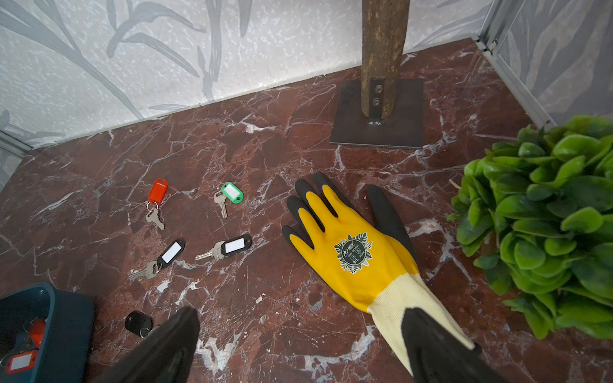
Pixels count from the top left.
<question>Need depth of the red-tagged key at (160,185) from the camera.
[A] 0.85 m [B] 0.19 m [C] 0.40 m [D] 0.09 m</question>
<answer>C</answer>
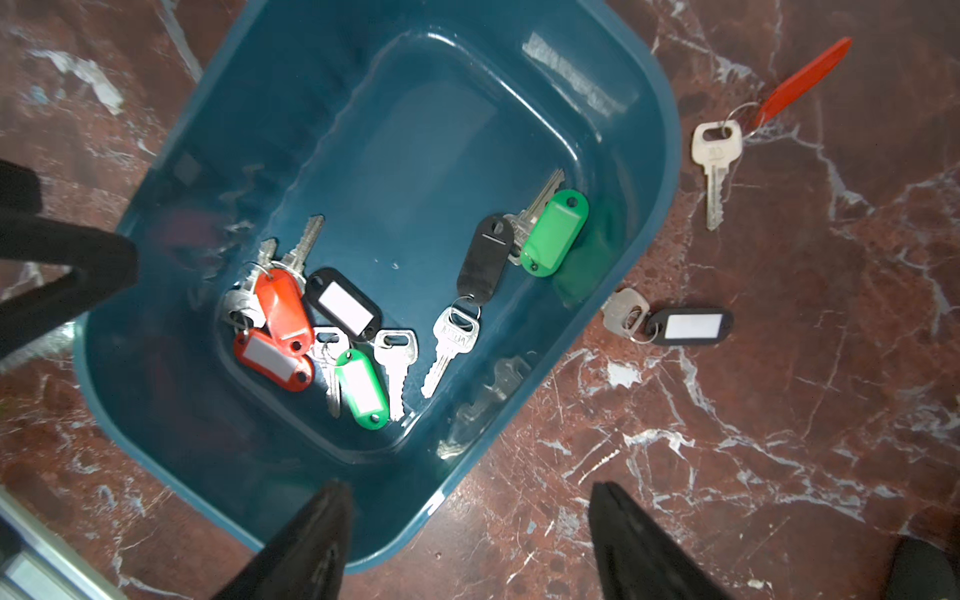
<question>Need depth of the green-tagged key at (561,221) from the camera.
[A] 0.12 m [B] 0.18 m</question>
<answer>B</answer>
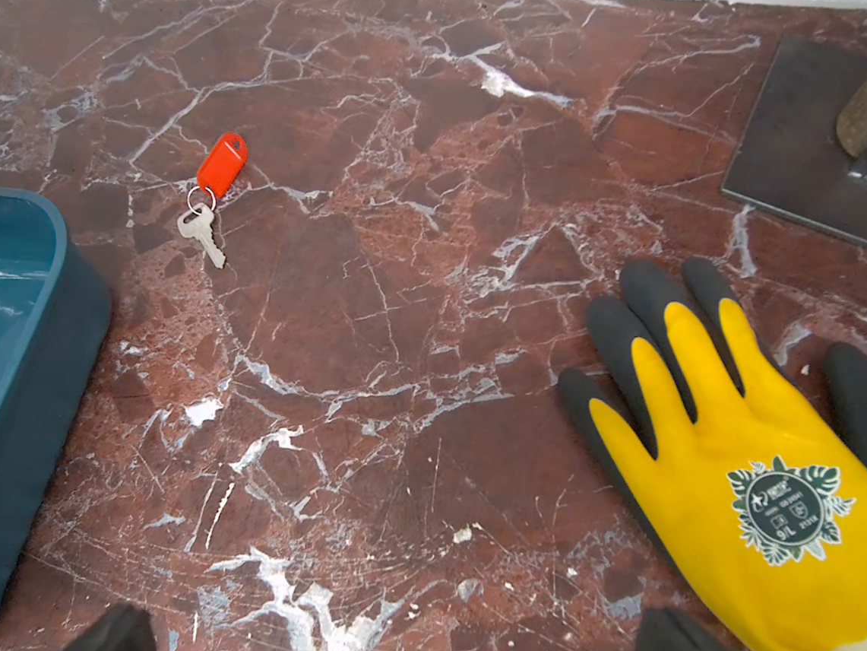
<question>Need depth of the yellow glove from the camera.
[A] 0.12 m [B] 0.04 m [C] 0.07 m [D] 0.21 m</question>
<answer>D</answer>
